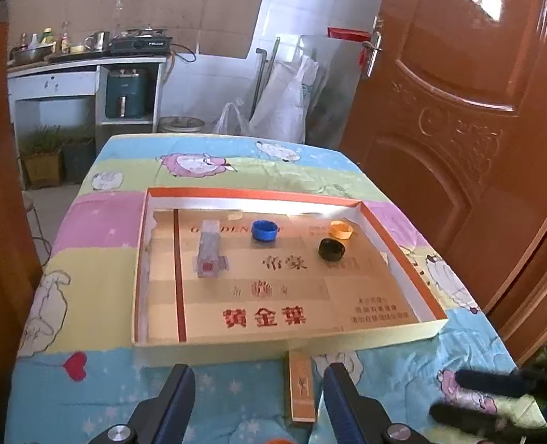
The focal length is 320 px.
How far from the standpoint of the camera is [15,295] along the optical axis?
0.664 ft

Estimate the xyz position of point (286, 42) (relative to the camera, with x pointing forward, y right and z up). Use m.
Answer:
(1.969, 0.099, 1.271)

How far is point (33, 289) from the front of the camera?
0.769ft

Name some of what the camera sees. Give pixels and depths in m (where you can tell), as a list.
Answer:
- blue cap [265, 231]: 0.364 m
- kitchen counter [86, 63]: 1.242 m
- cartoon-print cloth [213, 393]: 0.204 m
- shallow cardboard tray [400, 328]: 0.261 m
- clear box [209, 253]
- small orange cap [341, 230]: 0.426 m

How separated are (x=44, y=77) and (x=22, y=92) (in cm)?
16.1

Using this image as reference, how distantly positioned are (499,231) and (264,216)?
1.764 ft

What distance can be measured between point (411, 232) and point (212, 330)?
39.0 centimetres

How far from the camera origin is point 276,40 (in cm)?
194.6

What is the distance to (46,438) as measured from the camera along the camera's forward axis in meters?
0.13

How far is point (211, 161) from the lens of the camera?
0.55 metres

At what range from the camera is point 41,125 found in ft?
5.12

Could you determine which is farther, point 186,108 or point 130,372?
point 186,108

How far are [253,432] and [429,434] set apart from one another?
0.501 feet

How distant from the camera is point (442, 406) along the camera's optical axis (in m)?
0.14

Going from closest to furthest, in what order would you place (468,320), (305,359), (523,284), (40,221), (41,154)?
(305,359) < (468,320) < (523,284) < (40,221) < (41,154)

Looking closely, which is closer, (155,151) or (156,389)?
(156,389)

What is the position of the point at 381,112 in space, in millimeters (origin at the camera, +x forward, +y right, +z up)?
(988, 359, 381)

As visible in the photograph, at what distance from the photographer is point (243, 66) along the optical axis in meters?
1.96
